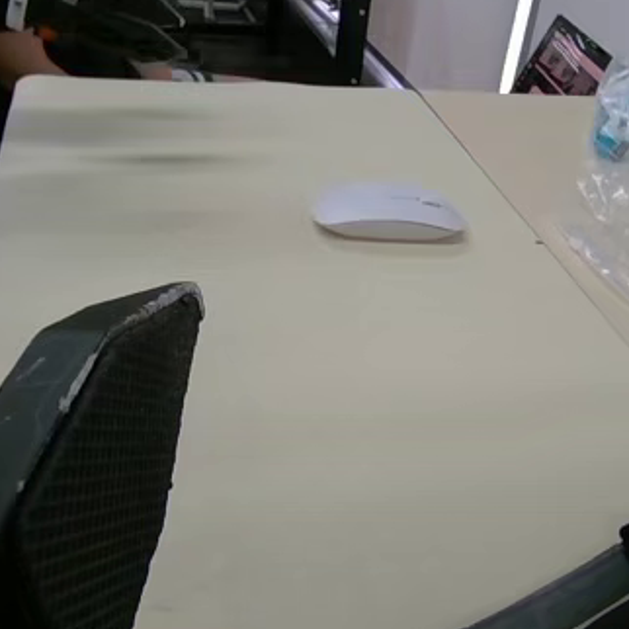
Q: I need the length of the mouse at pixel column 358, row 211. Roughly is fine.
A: about 0.11m
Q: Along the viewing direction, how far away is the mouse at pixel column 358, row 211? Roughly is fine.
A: about 0.55m
